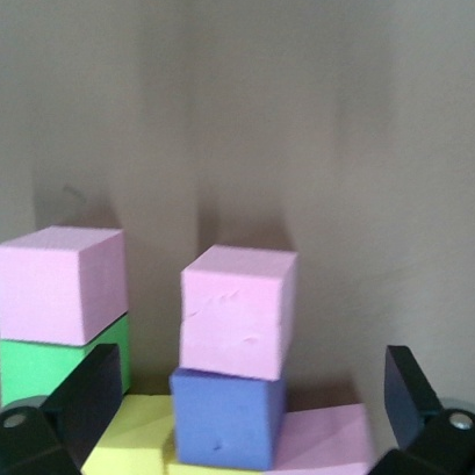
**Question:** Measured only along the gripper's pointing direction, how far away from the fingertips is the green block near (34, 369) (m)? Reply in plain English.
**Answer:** Along where the gripper points, the separation between its tips and the green block near (34, 369) is 0.111 m.

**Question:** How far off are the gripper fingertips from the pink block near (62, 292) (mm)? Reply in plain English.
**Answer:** The pink block near (62, 292) sits 164 mm from the gripper's fingertips.

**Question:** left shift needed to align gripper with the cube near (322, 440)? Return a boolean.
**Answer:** false

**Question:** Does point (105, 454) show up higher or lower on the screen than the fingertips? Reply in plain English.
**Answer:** In the photo, point (105, 454) appears lower than the fingertips.

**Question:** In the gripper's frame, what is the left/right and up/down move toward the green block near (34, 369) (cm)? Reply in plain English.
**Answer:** To line the gripper up with the green block near (34, 369) in its own frame, it should move 14.5 cm to the left and 5.4 cm down.

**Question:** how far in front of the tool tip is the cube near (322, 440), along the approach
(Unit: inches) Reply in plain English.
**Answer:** Looking down the gripper's axis, the fingertips are behind the cube near (322, 440) by 4.6 in.

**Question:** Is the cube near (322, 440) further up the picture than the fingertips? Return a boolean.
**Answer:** False.

